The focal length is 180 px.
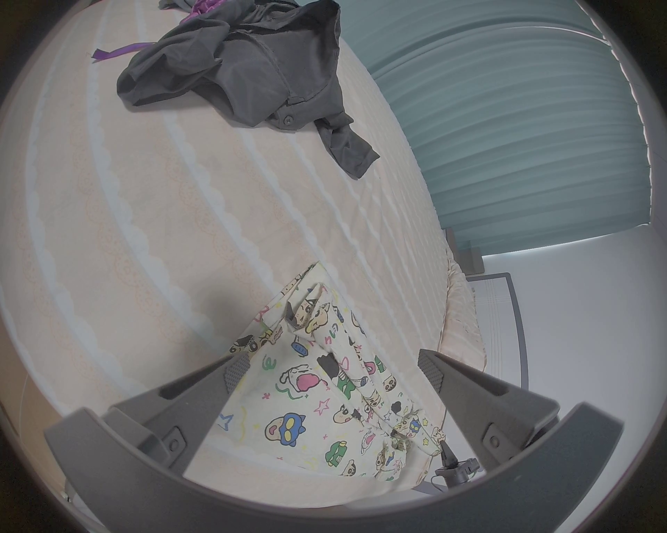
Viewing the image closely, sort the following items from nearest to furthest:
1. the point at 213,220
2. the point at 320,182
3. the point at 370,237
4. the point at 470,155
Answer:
the point at 213,220, the point at 320,182, the point at 370,237, the point at 470,155

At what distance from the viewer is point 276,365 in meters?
0.154

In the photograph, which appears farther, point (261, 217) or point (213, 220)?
point (261, 217)

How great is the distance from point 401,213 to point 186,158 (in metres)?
0.506

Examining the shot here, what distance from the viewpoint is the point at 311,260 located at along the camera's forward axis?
0.733 feet

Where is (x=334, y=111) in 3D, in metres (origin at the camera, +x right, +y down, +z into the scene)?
(0.003, -0.253, 0.237)

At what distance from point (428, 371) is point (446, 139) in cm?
152.8

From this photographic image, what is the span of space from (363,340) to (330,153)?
1.029 ft

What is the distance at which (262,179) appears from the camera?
0.187 metres

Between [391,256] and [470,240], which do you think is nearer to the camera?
[391,256]

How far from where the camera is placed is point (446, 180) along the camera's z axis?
1.176m

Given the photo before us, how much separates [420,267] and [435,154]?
43.14 inches

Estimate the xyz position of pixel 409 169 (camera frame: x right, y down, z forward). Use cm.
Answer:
(36.2, -46.0, 74.3)

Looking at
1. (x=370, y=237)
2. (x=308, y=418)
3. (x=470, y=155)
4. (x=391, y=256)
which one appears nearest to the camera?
(x=308, y=418)

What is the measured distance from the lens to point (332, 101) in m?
0.222

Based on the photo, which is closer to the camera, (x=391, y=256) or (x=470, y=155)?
(x=391, y=256)

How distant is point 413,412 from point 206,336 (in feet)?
1.706

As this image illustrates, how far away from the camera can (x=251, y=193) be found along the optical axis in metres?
0.175

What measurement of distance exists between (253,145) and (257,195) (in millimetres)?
71

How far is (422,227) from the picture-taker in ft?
2.264

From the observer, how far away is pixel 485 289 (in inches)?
43.59

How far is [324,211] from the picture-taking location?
25.5 cm

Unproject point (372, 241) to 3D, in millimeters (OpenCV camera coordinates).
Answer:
(78, -50, 344)
